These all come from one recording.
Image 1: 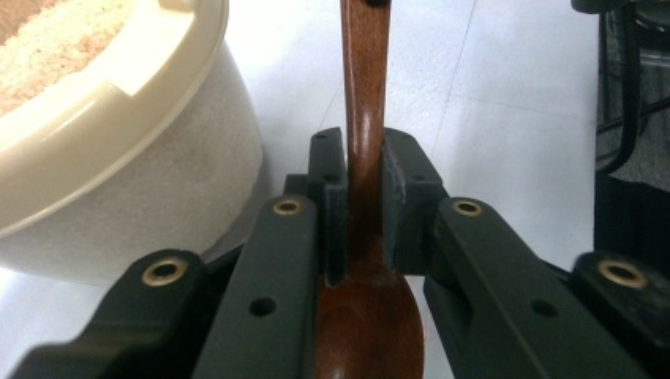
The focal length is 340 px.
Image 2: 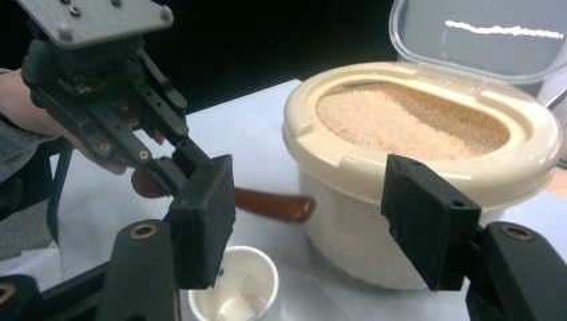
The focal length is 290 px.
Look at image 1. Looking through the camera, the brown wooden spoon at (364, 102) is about 0.102m away.
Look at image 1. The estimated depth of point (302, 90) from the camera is 0.303m.
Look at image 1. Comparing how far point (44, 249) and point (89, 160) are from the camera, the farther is point (44, 249).
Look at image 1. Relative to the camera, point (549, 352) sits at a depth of 0.046m.
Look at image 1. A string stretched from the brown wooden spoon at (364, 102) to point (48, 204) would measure 0.109m.
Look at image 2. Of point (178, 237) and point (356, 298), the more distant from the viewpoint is point (356, 298).
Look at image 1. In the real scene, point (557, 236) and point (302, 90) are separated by 0.223m, point to point.
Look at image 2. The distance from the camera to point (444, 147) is 0.229m.
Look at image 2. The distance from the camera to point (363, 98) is 0.271m.
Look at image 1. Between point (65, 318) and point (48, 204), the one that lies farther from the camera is point (65, 318).
